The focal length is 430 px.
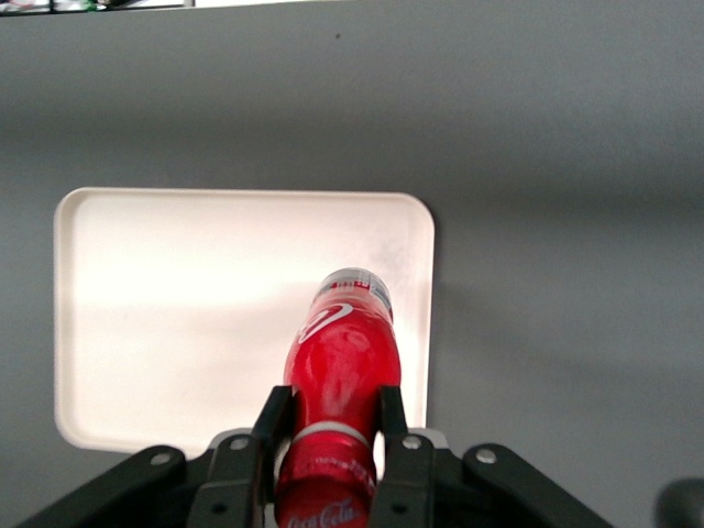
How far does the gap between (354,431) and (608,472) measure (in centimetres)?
37.9

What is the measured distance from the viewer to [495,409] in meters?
0.398

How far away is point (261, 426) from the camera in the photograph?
4.71 inches

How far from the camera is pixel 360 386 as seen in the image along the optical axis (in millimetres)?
147

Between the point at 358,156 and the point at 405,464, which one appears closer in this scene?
the point at 405,464

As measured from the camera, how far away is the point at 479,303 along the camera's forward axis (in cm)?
39.4

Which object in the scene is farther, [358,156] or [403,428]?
[358,156]

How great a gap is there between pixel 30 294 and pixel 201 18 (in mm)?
333

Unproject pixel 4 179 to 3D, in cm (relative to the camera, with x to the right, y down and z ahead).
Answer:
(-36.5, -8.8, 43.5)

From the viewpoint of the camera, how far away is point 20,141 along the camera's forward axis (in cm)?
43.2

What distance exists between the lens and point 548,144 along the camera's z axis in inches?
14.95

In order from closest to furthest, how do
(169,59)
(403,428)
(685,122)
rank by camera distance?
(403,428), (685,122), (169,59)

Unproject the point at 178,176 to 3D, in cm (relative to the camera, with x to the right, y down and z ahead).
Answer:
(-17.6, -8.7, 41.6)

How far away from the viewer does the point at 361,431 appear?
0.132 metres

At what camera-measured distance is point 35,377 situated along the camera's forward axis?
17.49 inches

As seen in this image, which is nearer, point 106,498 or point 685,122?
point 106,498

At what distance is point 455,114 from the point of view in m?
0.387

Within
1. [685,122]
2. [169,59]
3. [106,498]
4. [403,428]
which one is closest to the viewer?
[106,498]

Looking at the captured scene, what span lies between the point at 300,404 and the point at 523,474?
0.075 metres

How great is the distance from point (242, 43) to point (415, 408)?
0.387 metres

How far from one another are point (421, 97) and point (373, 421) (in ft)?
1.075

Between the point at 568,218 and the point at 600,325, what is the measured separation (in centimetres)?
10.2

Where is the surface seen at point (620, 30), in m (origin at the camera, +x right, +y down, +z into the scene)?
(0.232, -0.206, 0.369)
